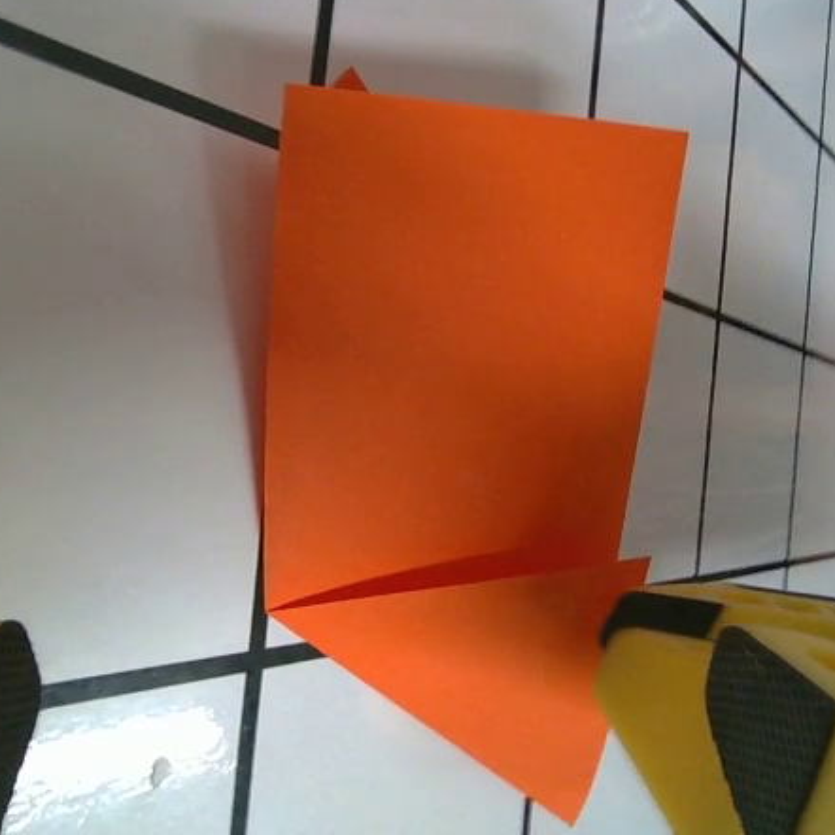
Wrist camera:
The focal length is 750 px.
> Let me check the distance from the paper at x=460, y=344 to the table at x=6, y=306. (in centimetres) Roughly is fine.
8 centimeters
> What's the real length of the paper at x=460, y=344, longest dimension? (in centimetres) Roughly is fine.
13 centimeters
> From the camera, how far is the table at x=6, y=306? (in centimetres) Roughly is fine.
11 centimeters
